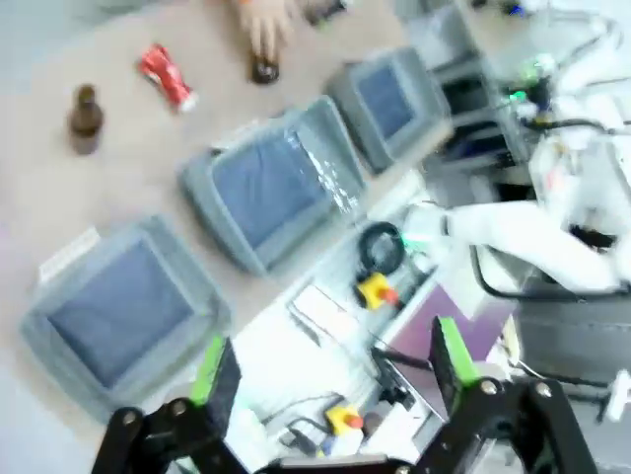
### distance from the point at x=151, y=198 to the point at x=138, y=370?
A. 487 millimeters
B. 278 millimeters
B.

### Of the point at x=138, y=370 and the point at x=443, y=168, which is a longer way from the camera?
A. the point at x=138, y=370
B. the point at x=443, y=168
B.

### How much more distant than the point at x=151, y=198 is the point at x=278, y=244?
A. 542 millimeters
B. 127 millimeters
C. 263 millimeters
B.

